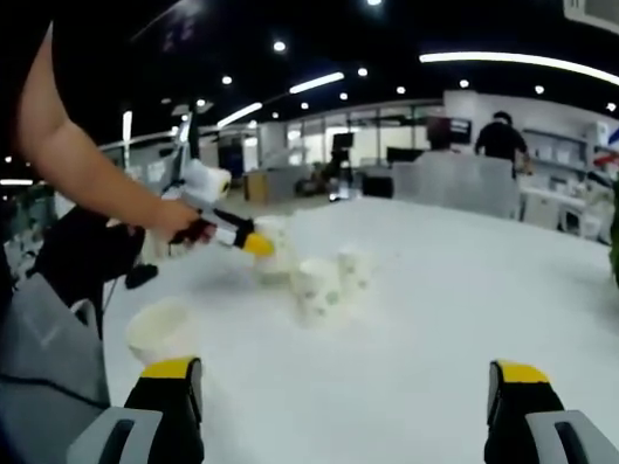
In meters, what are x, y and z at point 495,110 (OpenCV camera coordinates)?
(3.361, -2.437, 3.279)

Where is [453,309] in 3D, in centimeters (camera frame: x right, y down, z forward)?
(21.4, 11.4, 31.3)

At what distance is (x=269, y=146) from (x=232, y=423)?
606.6cm

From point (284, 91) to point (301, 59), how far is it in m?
1.465

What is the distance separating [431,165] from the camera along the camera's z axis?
1024 mm

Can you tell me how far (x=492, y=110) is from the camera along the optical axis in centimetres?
333.0

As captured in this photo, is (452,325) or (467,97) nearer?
(452,325)

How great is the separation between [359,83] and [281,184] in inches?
112.79

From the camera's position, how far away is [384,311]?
33.5cm

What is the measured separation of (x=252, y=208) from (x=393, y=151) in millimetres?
3258

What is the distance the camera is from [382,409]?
0.180 m

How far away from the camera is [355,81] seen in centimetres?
459.7

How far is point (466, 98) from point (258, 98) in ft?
14.554

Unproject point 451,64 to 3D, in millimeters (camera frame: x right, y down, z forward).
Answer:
(2311, -3042, 3086)

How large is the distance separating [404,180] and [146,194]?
7.060ft

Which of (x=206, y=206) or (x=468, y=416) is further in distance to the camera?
(x=206, y=206)

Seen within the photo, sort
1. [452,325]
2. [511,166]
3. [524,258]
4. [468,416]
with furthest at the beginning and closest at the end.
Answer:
[511,166] → [524,258] → [452,325] → [468,416]

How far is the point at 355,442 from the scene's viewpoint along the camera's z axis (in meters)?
0.151

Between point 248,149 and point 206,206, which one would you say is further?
point 248,149

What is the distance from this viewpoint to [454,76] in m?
3.474

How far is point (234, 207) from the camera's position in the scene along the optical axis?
5.337 metres

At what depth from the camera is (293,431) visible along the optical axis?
168 mm

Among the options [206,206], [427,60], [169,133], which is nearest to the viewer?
[206,206]
